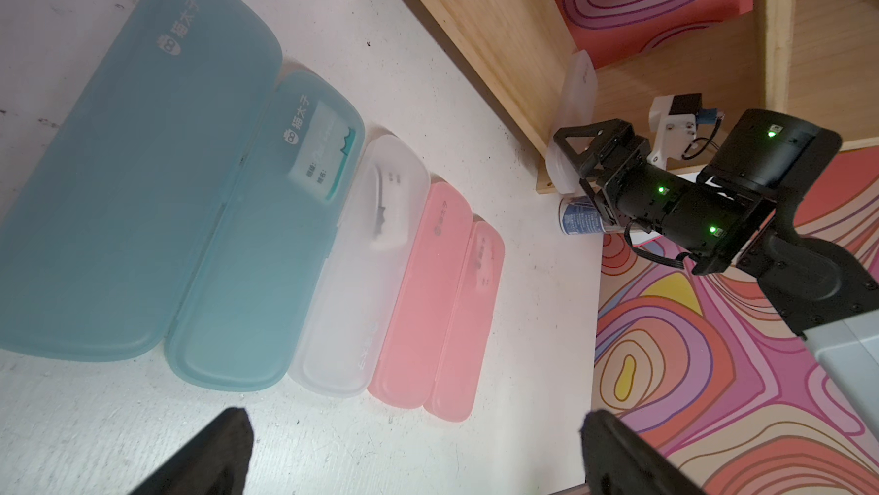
To grab the pink case seen at (405, 374), do I steer left or right? Tell me briefly.
Answer: The pink case seen at (405, 374)? left.
how much further does the gripper need to advance to be level with the pink case seen at (405, 374)
Tell me briefly.
Answer: 165 millimetres more.
